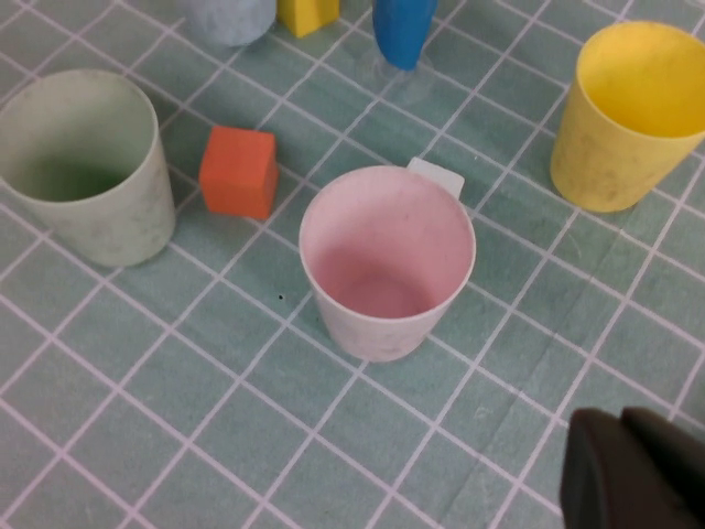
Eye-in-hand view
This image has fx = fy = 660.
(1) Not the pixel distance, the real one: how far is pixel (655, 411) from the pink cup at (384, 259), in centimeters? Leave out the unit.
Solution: 16.9
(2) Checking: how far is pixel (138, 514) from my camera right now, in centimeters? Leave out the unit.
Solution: 33.4
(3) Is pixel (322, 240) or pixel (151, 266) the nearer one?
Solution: pixel (322, 240)
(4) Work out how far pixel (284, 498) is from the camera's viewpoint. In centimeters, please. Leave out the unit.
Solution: 33.9
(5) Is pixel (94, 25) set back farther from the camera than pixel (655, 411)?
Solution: yes
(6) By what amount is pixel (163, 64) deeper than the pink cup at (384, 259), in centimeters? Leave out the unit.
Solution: 8.0
